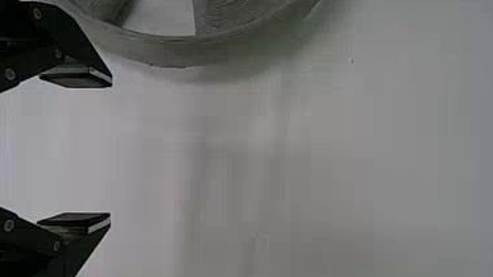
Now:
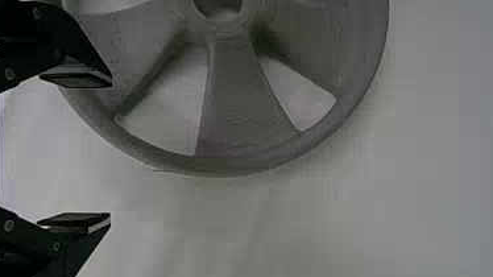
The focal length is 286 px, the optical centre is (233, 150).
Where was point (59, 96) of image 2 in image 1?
hidden
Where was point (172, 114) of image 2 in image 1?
[164, 18]
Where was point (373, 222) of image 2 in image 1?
[398, 76]
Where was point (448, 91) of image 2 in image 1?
out of view
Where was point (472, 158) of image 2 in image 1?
out of view
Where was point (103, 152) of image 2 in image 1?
hidden
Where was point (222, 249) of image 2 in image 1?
[251, 141]
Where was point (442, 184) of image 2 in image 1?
[458, 21]
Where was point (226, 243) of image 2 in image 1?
[253, 134]
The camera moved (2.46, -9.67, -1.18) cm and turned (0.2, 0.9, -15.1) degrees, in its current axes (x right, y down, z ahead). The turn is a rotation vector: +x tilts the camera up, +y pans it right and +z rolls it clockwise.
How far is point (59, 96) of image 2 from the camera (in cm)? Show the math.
Same point in image 1: hidden, so can't triangulate
Estimated depth ≈ 26.2 cm
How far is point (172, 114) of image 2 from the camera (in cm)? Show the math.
Same point in image 1: (164, 18)
Lens distortion: small
Without the rotation = (164, 18) rotated by (-0.2, -0.9, 15.1) degrees = (196, 5)
Parallax in y = 5 - 114 = -109 px
Pixels from centre = 5 - 150 = -145 px
Depth = (focal length · move down - pixels from centre · move ahead) / parallax = (286 · (-9.67) - (-145) · (-1.18)) / (-109) = (-2765.62 - 171.1) / (-109) = -2936.72 / (-109) = 26.9 cm
